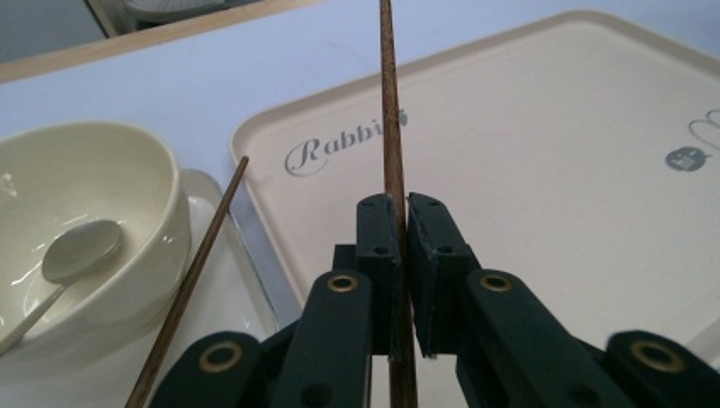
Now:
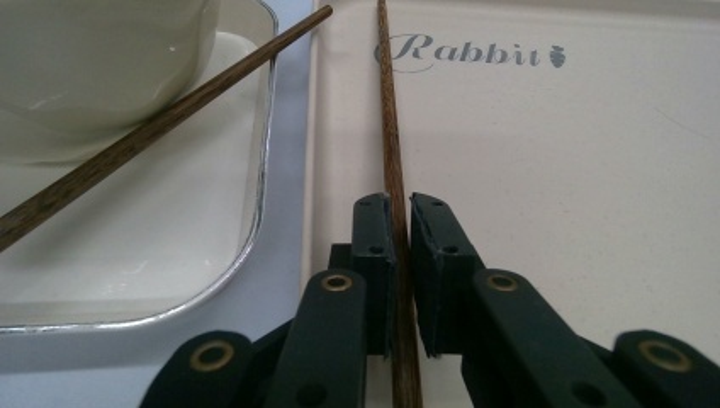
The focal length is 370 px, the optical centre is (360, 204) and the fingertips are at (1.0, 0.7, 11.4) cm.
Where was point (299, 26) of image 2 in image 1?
[234, 179]
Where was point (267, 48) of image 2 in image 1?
[223, 205]
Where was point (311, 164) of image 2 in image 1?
[284, 261]
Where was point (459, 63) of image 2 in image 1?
[343, 151]
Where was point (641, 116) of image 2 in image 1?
[465, 138]
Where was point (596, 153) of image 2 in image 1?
[448, 176]
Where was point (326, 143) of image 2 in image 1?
[286, 245]
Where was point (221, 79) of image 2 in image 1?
[206, 241]
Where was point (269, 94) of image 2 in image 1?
[236, 231]
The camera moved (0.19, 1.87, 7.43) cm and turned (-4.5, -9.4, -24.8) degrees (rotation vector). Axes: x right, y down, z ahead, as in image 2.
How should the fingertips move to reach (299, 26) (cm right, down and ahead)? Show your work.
Match in image 1: (234, 179)
Lens distortion: small
Without the rotation = (234, 179) rotated by (4.5, 9.4, 24.8) degrees = (323, 115)
Shift in y = 115 - 26 = 89 px
Pixels from centre = 115 - 204 = -89 px
Depth = (focal length × move down - pixels from centre × move ahead) / shift = (370 × 1.87 - (-89) × 7.43) / 89 = (691.9 - (-661.27)) / 89 = 1353.17 / 89 = 15.2 cm
Right of the camera = (x - centre x) × depth / focal length = (299 - 360) × 15.2 / 370 = -2.5 cm
Down from the camera = (y - centre y) × depth / focal length = (26 - 204) × 15.2 / 370 = -7.3 cm
From the fingertips = (right, down, depth) - fingertips = (-2.5, -7.3, 15.2) - (1.0, 0.7, 11.4) = (-3.5, -8.0, 3.8) cm
Between the fingers? no
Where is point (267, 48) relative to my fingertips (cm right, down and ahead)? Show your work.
Match in image 1: (223, 205)
Lens distortion: small
Without the rotation = (223, 205) rotated by (4.5, 9.4, 24.8) degrees = (304, 134)
Shift in y = 134 - 48 = 86 px
Pixels from centre = 134 - 204 = -70 px
Depth = (focal length × move down - pixels from centre × move ahead) / shift = (370 × 1.87 - (-70) × 7.43) / 86 = (691.9 - (-520.1)) / 86 = 1212 / 86 = 14.1 cm
Right of the camera = (x - centre x) × depth / focal length = (267 - 360) × 14.1 / 370 = -3.5 cm
Down from the camera = (y - centre y) × depth / focal length = (48 - 204) × 14.1 / 370 = -5.9 cm
From the fingertips = (right, down, depth) - fingertips = (-3.5, -5.9, 14.1) - (1.0, 0.7, 11.4) = (-4.5, -6.6, 2.7) cm
Between the fingers? no
